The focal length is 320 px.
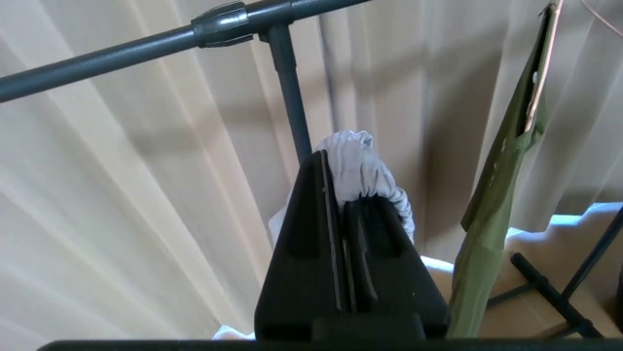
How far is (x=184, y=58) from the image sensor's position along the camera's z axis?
0.488 m

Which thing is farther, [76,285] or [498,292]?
[498,292]

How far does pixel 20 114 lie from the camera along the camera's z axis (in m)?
0.484

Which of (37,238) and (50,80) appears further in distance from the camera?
(37,238)

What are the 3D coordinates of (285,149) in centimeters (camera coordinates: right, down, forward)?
(-4.8, -5.5, 66.8)

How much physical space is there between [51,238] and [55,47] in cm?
42.3

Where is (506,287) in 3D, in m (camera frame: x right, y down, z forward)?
(0.731, 0.410, 1.160)

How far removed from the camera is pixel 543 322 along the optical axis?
1.065m

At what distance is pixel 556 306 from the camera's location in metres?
1.061

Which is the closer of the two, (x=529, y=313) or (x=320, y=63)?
(x=320, y=63)

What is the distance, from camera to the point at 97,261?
73.0cm

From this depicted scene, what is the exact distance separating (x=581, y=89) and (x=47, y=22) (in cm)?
101.6

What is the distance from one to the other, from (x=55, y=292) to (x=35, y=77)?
0.681 meters

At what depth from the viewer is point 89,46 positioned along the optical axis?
1.423ft

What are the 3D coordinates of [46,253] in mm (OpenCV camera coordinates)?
(-562, 167, 673)

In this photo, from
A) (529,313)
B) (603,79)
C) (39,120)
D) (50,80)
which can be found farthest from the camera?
(529,313)

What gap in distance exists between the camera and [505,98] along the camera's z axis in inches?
27.59

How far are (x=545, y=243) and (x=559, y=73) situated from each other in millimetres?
807

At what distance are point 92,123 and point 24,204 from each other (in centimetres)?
23.2

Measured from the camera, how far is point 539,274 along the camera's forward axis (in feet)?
3.655

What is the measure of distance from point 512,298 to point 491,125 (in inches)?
29.21

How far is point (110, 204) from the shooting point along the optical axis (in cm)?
63.5

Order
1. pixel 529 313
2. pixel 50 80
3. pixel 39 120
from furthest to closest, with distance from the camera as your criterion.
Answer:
1. pixel 529 313
2. pixel 39 120
3. pixel 50 80
